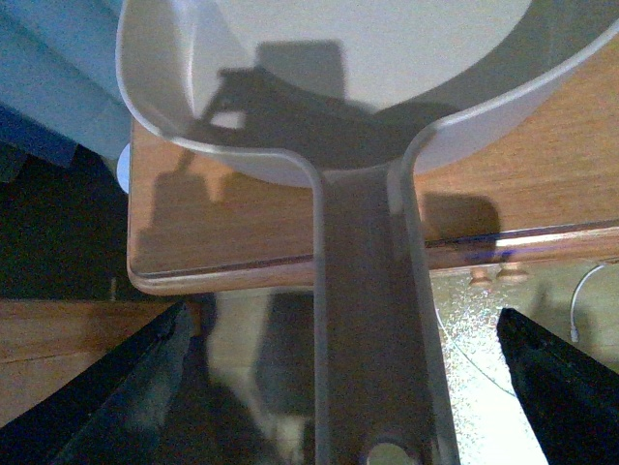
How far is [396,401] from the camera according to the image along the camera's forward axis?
0.096 m

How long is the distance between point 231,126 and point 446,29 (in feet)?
0.382

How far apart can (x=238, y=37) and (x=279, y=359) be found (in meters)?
0.583

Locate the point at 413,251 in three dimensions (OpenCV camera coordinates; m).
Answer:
(0.028, 0.004, 0.103)

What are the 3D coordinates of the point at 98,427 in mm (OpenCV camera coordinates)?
(-36, 33, 66)

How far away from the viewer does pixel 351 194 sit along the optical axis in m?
0.125

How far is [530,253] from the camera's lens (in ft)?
0.544

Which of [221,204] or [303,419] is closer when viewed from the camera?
[221,204]

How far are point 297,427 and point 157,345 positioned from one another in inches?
26.15

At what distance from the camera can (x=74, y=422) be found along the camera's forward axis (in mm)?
62

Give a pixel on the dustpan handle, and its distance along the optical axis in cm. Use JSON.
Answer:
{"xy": [363, 321], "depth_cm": 10.4}

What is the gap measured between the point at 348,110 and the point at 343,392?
0.138m

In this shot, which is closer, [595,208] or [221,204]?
[595,208]

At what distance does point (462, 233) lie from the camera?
16.7cm

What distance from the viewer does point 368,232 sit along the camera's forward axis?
0.118 meters

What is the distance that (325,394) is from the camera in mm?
90

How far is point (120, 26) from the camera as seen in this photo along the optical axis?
18.8 centimetres

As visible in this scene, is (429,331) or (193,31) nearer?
(429,331)
